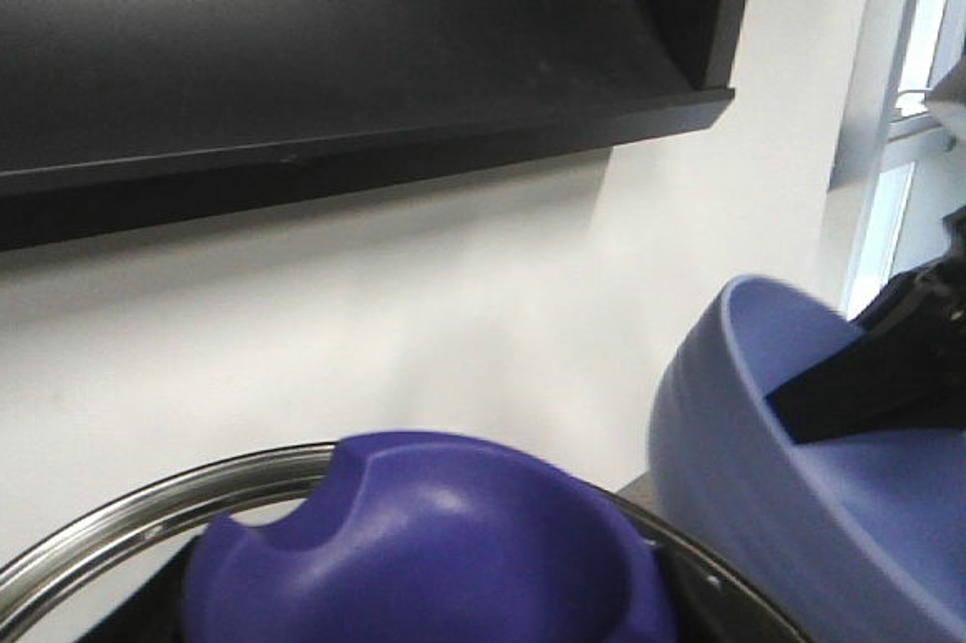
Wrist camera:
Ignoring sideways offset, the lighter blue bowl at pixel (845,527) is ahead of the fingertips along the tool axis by 7.0 cm.
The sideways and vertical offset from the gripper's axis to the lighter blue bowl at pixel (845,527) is 9.8 cm right and 3.2 cm down.
